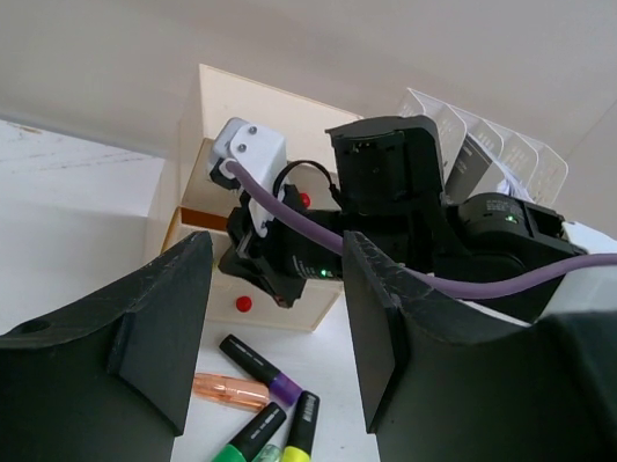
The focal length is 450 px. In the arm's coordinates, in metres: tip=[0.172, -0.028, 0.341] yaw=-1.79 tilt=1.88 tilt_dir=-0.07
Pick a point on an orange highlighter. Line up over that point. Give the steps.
Orange highlighter: at (240, 393)
Where the gripper would land: below the picture
Offset right in the picture ≈ 0.091 m
Offset up in the picture ≈ 0.172 m
Picture right, in the arm's axes = (cos(yaw), sin(yaw)) = (cos(-1.79), sin(-1.79)) = (-0.217, -0.976)
Picture up, in the arm's axes = (-sin(yaw), cos(yaw)) = (0.976, -0.217)
Move = offset right * picture right + offset up * picture up = 0.091 * (-0.217, -0.976) + 0.172 * (0.976, -0.217) = (0.148, -0.126) m
Goal = tip + move = (0.172, -0.028) + (0.148, -0.126) = (0.320, -0.154) m
Distance to move = sqrt(0.148^2 + (-0.126)^2) = 0.194 m
Lined up to begin with (within 0.02 m)? 0.194 >= 0.02, so no
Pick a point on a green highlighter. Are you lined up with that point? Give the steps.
Green highlighter: at (254, 445)
Where the gripper would land: below the picture
Offset right in the picture ≈ 0.109 m
Offset up in the picture ≈ 0.121 m
Picture right, in the arm's axes = (cos(yaw), sin(yaw)) = (cos(-1.79), sin(-1.79)) = (-0.217, -0.976)
Picture up, in the arm's axes = (-sin(yaw), cos(yaw)) = (0.976, -0.217)
Move = offset right * picture right + offset up * picture up = 0.109 * (-0.217, -0.976) + 0.121 * (0.976, -0.217) = (0.094, -0.133) m
Goal = tip + move = (0.172, -0.028) + (0.094, -0.133) = (0.266, -0.161) m
Distance to move = sqrt(0.094^2 + (-0.133)^2) = 0.163 m
Lined up (within 0.02 m)? 0.163 >= 0.02, so no
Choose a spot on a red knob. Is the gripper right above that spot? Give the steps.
Red knob: at (243, 302)
Where the gripper would land: below the picture
Offset right in the picture ≈ 0.074 m
Offset up in the picture ≈ 0.263 m
Picture right, in the arm's axes = (cos(yaw), sin(yaw)) = (cos(-1.79), sin(-1.79)) = (-0.217, -0.976)
Picture up, in the arm's axes = (-sin(yaw), cos(yaw)) = (0.976, -0.217)
Move = offset right * picture right + offset up * picture up = 0.074 * (-0.217, -0.976) + 0.263 * (0.976, -0.217) = (0.241, -0.129) m
Goal = tip + move = (0.172, -0.028) + (0.241, -0.129) = (0.413, -0.157) m
Distance to move = sqrt(0.241^2 + (-0.129)^2) = 0.273 m
Lined up (within 0.02 m)? 0.273 >= 0.02, so no
